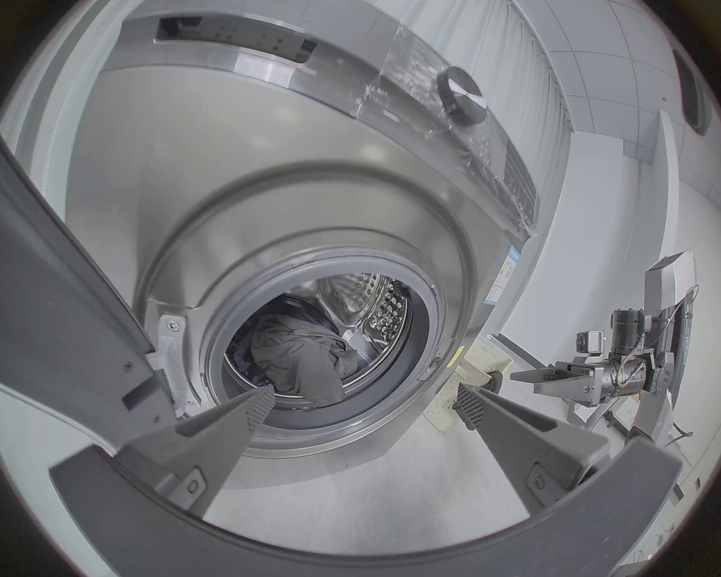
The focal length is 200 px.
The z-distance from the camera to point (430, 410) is 0.743 m.
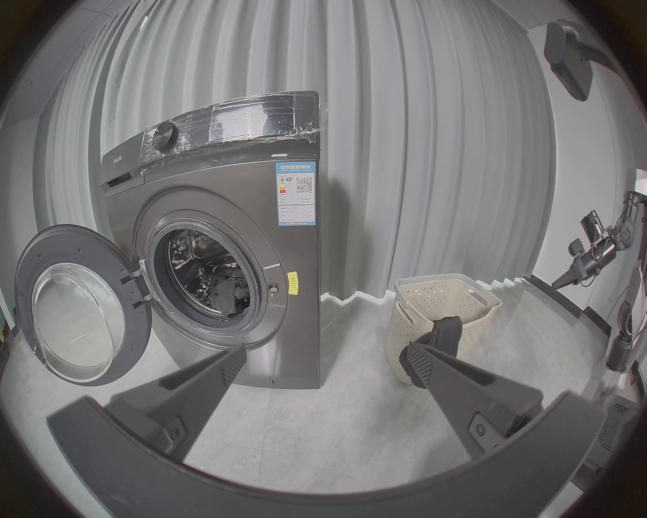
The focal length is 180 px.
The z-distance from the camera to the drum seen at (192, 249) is 0.649 m.
